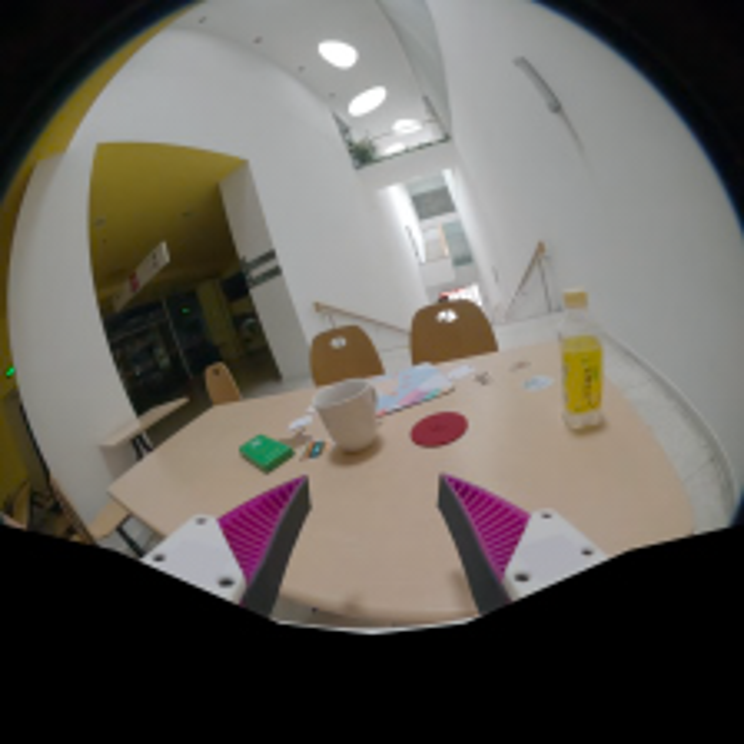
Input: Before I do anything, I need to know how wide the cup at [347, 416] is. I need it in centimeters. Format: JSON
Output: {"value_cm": 7.9}
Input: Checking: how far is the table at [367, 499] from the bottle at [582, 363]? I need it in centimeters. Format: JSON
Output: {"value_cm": 30.8}
